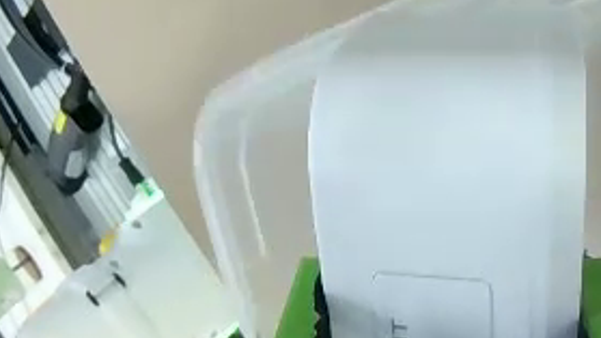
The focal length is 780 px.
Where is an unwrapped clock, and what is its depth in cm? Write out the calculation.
Pixel: (442, 259)
Edge pixels: (324, 291), (580, 291)
Size in pixels = 580 - 324 = 256 px
Physical size ~ 4.3 cm
Distance from the camera = focal length * physical size / size in pixels = 780 * 4.3 / 256 = 13.1 cm
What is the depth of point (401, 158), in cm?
12.1
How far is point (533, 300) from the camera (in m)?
0.123
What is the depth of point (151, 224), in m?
0.653
